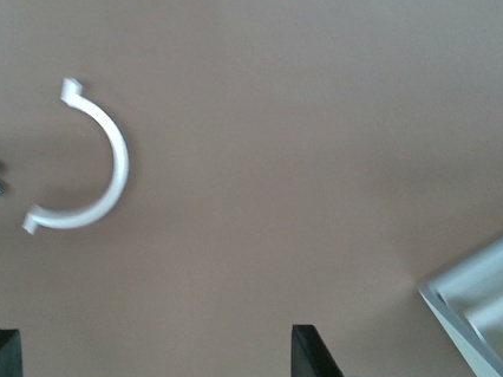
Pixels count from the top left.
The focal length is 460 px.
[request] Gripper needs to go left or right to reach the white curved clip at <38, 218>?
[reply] I'd say left.
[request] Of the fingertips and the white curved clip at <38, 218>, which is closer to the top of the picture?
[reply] The white curved clip at <38, 218> is closer to the top edge than the fingertips.
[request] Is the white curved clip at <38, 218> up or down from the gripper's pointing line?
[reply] The gripper should go down.
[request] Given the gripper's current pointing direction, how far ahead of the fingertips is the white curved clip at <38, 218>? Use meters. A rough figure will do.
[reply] About 0.39 m.
